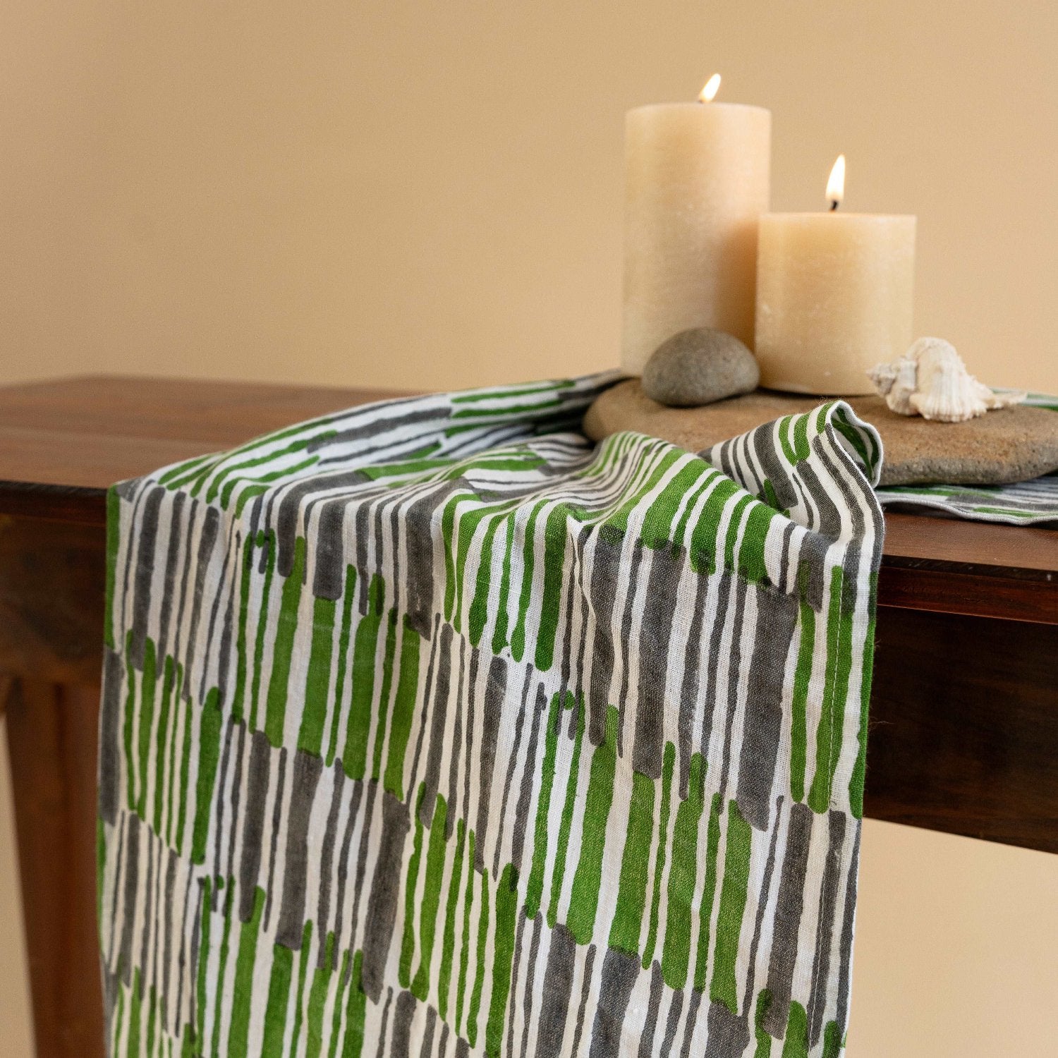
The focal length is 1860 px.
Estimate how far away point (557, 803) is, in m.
0.770
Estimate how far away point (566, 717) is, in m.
0.773
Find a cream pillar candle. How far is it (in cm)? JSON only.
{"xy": [691, 219], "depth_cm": 94.3}
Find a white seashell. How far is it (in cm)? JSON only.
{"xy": [935, 384], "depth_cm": 83.0}
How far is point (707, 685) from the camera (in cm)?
73.9
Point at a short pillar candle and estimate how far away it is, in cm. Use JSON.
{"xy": [831, 298], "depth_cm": 89.2}
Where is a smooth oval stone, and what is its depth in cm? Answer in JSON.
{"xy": [700, 368], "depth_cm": 89.8}
